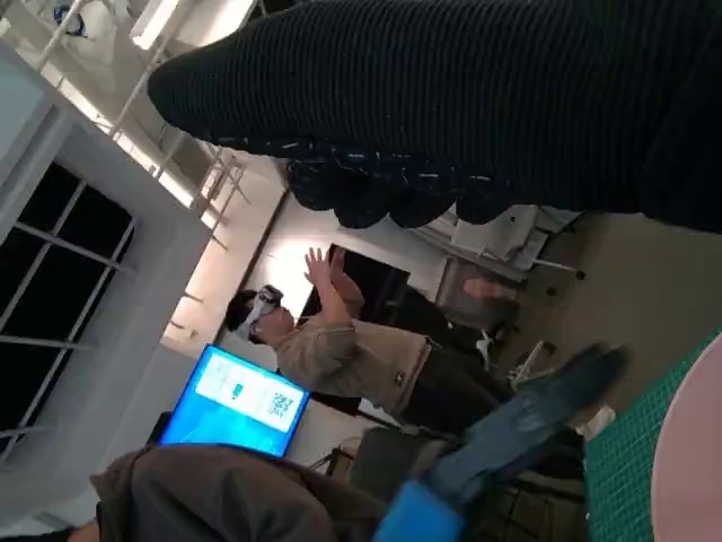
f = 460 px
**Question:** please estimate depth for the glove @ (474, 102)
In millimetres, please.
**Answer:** 76 mm

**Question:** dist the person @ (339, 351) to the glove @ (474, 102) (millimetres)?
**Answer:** 1197 mm

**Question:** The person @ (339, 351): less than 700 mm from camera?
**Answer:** no

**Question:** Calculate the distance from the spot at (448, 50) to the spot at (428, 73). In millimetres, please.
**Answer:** 5 mm

